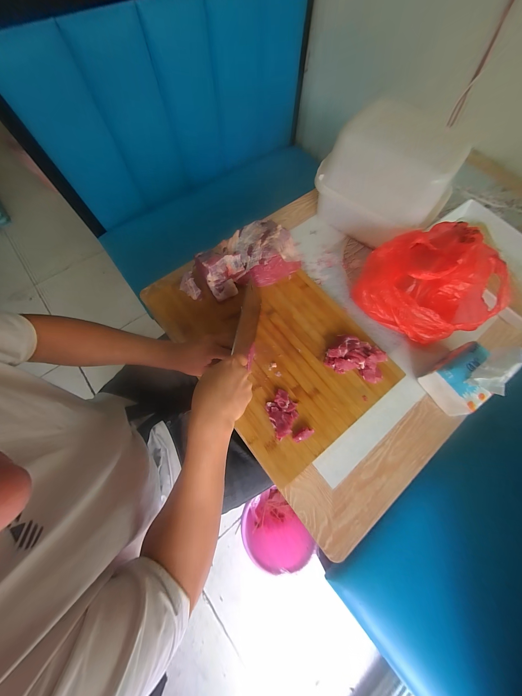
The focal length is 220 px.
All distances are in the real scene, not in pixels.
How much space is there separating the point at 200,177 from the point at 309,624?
222.5cm

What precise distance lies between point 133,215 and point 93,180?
190 mm

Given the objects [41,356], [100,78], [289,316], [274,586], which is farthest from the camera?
[274,586]

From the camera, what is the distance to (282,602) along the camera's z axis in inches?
40.10

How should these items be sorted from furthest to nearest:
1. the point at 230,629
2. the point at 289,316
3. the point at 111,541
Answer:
the point at 230,629
the point at 289,316
the point at 111,541

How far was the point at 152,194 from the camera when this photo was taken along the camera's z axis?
1.155 metres

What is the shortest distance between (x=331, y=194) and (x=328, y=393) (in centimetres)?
48.6

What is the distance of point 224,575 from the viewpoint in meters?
0.979

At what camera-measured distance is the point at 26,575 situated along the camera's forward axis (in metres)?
0.158

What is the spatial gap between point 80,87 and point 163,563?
1386 mm

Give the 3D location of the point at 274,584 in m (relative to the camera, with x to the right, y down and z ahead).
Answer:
(0.064, 1.095, 1.029)

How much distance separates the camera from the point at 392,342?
0.542 m

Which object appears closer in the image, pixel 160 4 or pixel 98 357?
pixel 98 357

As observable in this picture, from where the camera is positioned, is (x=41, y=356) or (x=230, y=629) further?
(x=230, y=629)

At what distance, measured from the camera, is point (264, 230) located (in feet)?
1.679

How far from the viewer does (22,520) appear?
0.185 metres

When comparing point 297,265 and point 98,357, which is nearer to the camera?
point 98,357

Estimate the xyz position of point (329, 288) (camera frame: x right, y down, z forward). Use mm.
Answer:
(179, -153, 576)

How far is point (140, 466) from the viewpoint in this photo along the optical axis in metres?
0.357

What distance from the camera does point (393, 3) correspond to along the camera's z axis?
778 mm

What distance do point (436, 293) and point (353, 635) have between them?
1.462 metres

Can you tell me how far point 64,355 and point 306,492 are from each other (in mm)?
491

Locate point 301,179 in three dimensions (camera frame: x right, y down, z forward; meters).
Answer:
(0.243, -1.011, 1.337)
